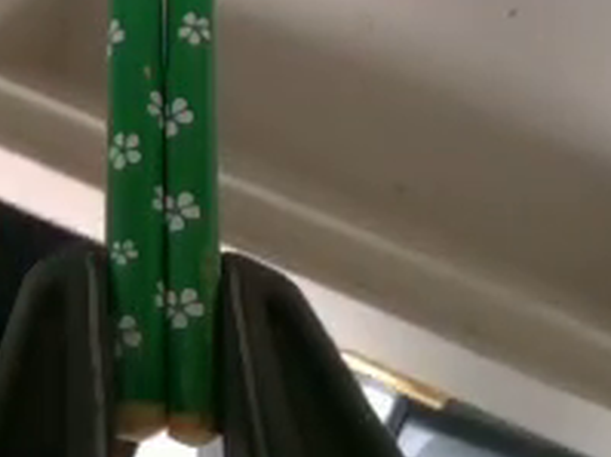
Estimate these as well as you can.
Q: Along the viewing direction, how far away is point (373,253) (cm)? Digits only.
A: 37.2
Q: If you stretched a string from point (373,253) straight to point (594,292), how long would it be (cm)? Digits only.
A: 18.4
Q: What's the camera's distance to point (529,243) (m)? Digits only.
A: 0.516
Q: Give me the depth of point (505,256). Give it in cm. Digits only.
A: 51.7
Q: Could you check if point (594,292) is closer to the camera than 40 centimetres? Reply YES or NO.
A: NO.
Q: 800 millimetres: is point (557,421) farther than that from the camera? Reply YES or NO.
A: NO.
